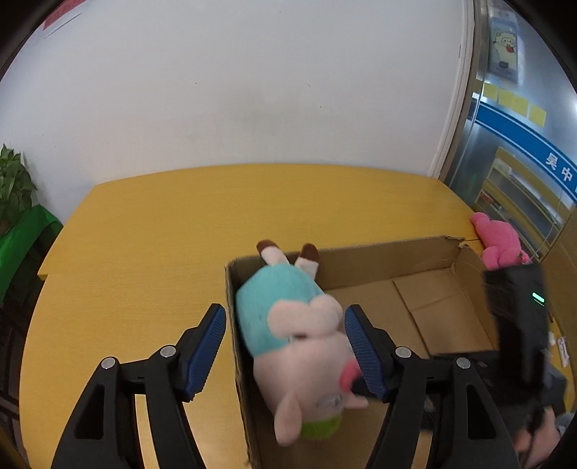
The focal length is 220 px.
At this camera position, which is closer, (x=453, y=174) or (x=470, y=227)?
(x=470, y=227)

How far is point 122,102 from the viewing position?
0.40 m

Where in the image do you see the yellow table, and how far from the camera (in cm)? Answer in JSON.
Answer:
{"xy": [144, 235], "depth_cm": 36.9}

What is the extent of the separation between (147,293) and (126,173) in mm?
525

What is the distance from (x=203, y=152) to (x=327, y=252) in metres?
0.53

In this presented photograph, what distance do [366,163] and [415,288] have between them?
0.54 m

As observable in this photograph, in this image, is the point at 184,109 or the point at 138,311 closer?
the point at 138,311

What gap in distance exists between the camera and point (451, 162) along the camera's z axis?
0.71 metres

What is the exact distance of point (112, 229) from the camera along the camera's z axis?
14.63 inches

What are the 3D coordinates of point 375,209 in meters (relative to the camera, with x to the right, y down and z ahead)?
(0.221, -0.096, 0.503)

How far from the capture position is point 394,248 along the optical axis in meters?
0.30

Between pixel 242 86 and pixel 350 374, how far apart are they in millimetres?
653

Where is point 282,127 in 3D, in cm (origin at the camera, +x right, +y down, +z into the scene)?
(-0.7, -35.8, 58.4)

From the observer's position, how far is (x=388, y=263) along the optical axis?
1.043ft

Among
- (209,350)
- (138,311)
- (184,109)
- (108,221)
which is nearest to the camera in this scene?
(209,350)

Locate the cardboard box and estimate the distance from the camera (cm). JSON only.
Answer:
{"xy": [382, 253], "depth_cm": 29.9}

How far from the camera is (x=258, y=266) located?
252mm

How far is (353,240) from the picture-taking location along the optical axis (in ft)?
1.34

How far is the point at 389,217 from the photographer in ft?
1.60
